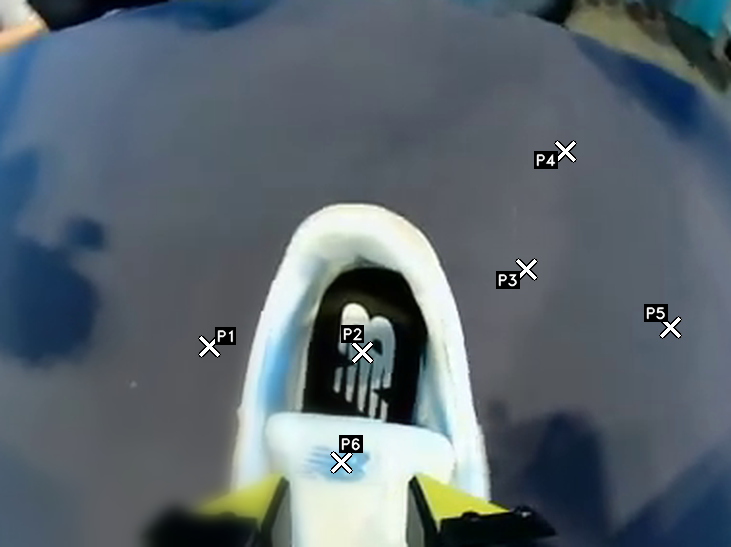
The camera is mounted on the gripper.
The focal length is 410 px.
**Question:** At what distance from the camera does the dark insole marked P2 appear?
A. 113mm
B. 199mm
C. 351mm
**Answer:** B

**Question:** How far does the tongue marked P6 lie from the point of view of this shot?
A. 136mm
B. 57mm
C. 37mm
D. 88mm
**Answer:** A

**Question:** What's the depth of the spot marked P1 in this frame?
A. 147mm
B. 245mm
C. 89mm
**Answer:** B

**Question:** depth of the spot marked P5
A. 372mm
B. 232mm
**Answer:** B

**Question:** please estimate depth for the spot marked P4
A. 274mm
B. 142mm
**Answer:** A

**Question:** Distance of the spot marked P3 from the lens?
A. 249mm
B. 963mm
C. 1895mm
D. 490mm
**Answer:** A

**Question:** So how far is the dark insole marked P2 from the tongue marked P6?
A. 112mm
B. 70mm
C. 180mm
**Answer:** B

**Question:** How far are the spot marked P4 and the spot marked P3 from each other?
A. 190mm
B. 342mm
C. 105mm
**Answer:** C

